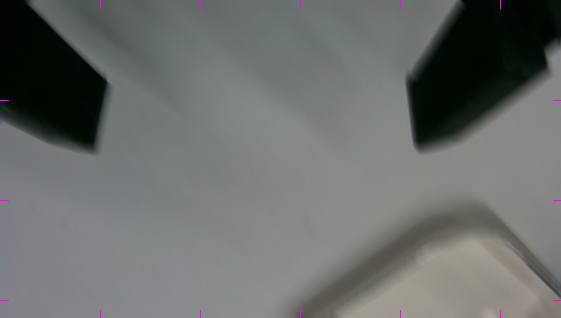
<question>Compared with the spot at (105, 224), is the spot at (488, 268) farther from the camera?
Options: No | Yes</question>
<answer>Yes</answer>
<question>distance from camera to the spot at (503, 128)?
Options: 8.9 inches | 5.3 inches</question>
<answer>5.3 inches</answer>
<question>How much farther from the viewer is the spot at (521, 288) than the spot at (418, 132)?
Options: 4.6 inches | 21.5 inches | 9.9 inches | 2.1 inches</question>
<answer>4.6 inches</answer>
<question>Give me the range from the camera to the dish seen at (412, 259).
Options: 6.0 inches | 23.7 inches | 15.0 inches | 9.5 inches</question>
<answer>6.0 inches</answer>
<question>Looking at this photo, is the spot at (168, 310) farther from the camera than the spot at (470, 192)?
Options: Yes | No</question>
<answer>Yes</answer>
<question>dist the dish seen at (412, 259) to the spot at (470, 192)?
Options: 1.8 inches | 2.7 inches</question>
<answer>1.8 inches</answer>
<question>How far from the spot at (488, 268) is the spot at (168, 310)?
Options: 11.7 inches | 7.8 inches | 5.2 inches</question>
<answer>7.8 inches</answer>
